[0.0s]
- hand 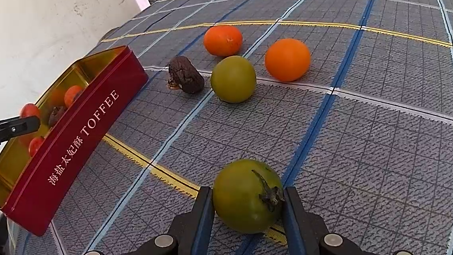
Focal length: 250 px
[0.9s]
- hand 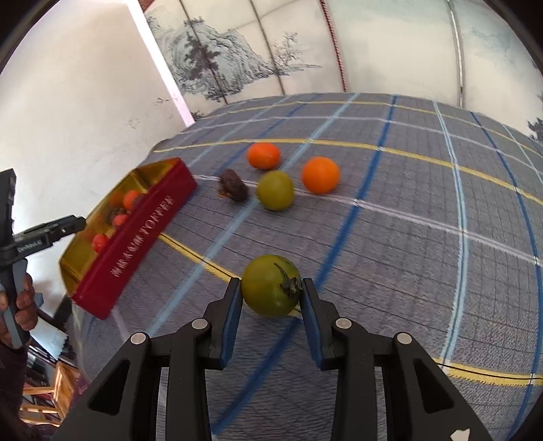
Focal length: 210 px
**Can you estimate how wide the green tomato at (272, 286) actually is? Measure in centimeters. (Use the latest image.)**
3.2

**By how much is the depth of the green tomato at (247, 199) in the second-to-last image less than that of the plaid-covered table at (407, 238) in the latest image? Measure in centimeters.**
3.6

